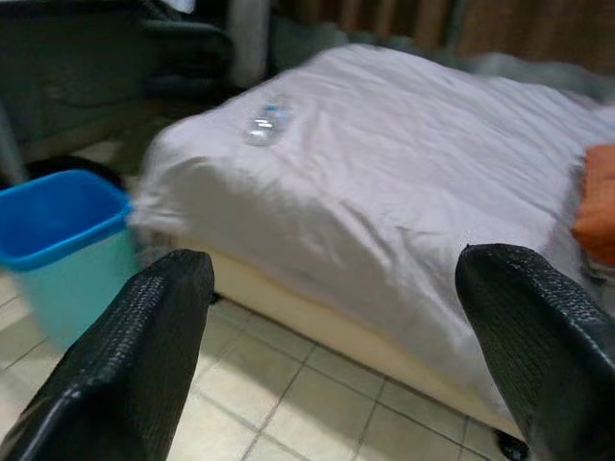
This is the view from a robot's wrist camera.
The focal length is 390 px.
The distance from the camera to the spot at (530, 101) is 1096 mm.
From where the picture was taken, the spot at (485, 442) is about 803 mm away.
Compared with the spot at (537, 378), the spot at (267, 422) is farther from the lens by 740 mm.
Looking through the camera, the spot at (523, 259) is about 79 mm away.
The vector from the spot at (90, 252) to the spot at (537, 378) has a length of 873 mm.
Between the spot at (90, 252) and the spot at (348, 281), the one lying at greater depth is the spot at (90, 252).
Measured in 3D, the distance from the spot at (530, 101) to the spot at (523, 259) is 1227 mm.
